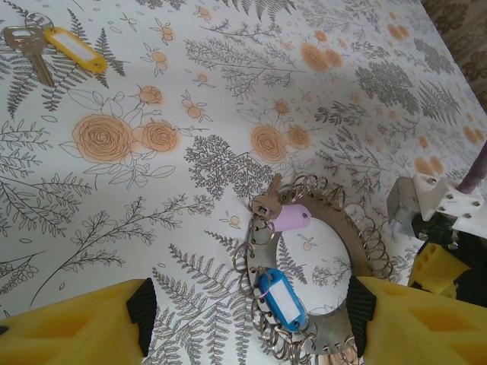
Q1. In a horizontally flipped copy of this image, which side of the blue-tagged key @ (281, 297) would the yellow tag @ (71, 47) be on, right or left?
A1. right

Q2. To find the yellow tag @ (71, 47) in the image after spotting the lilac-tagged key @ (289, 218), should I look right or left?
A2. left

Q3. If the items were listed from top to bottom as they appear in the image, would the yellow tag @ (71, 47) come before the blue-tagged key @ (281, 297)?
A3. yes

